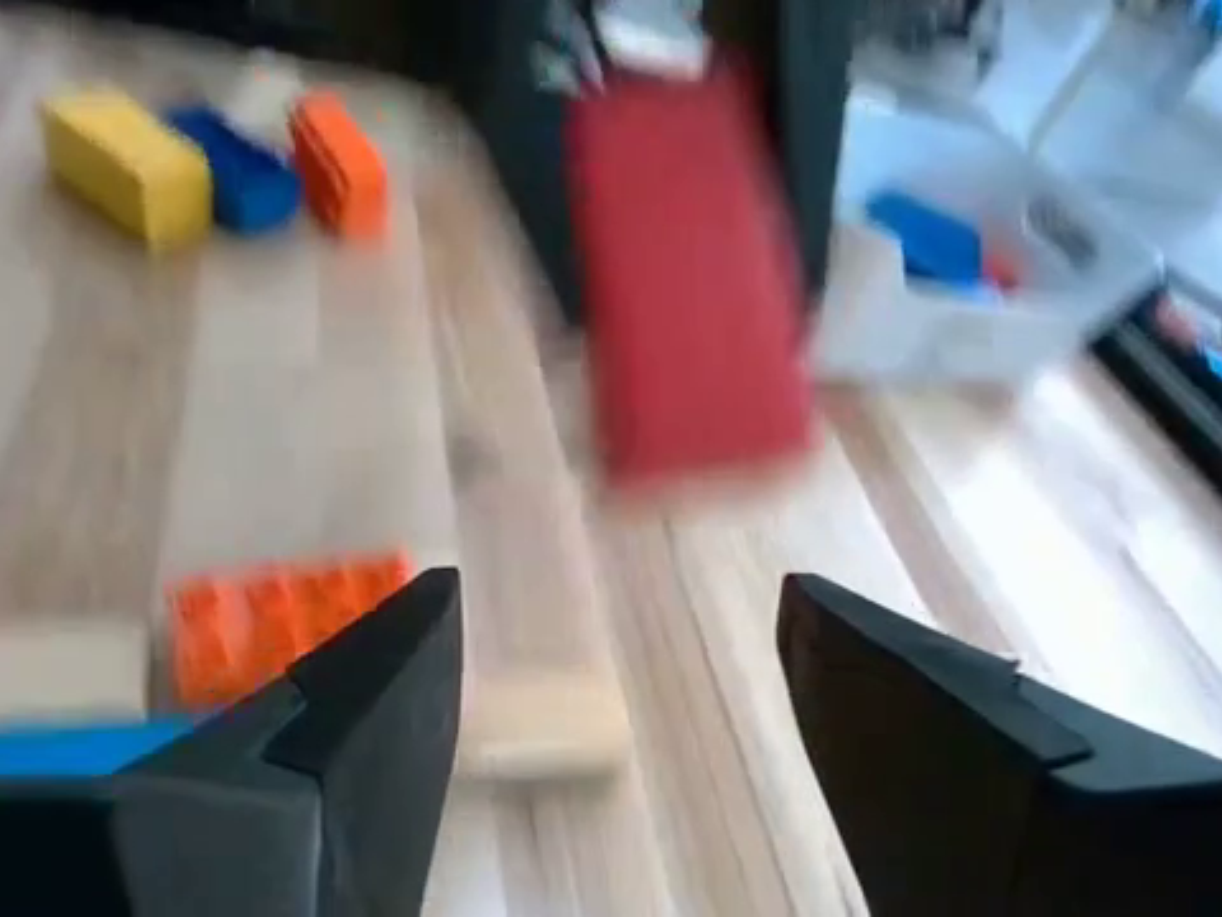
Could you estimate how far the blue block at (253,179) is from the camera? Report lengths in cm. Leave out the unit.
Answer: 33.3
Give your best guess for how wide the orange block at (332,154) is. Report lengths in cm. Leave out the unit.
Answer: 3.5
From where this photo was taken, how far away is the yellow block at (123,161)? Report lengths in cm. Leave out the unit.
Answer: 30.2
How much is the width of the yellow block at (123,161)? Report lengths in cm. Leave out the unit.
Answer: 4.1
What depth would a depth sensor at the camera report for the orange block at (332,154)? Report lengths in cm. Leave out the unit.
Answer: 34.5
